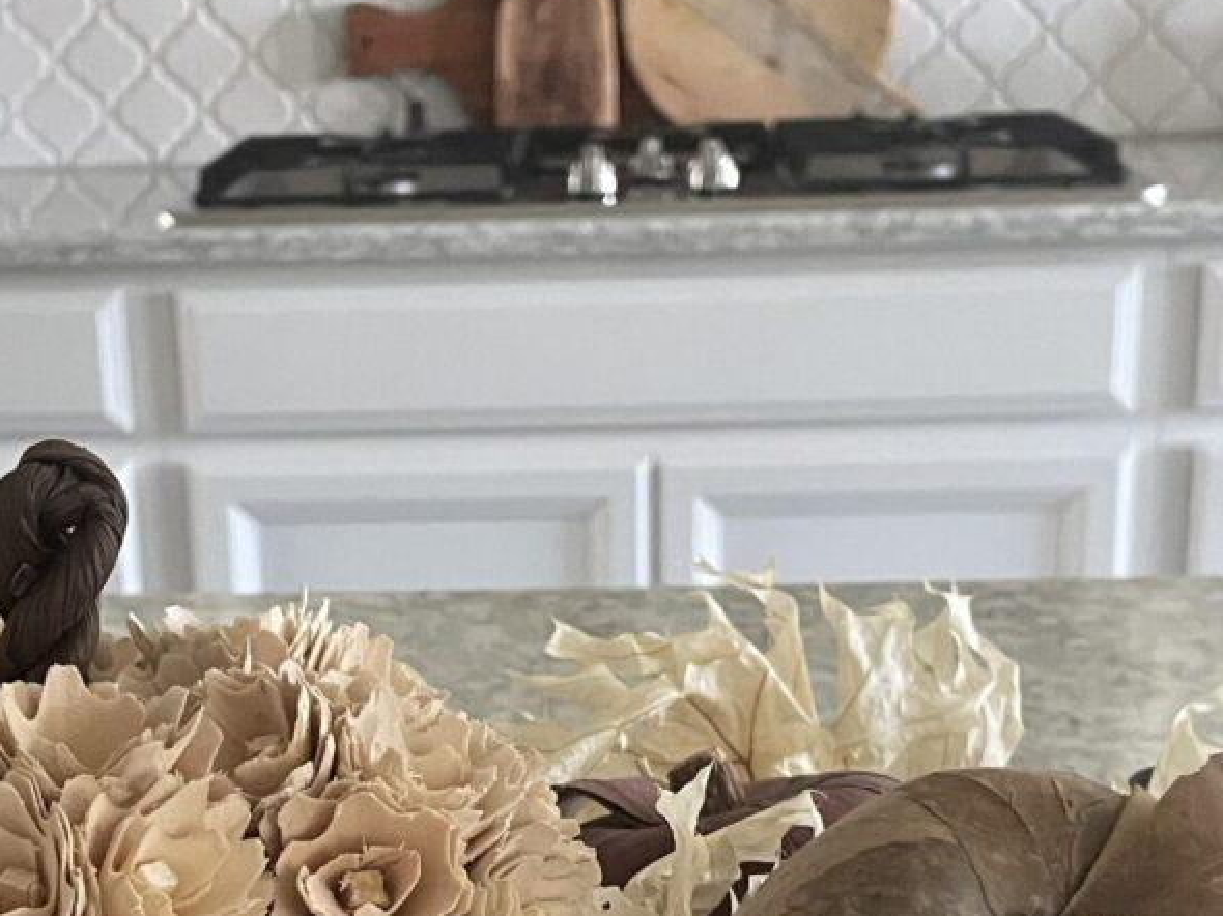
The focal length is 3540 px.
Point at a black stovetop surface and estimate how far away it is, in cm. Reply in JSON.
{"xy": [668, 148], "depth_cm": 340.7}
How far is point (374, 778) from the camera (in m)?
1.61
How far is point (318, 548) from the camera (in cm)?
324.0
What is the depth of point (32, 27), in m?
3.61
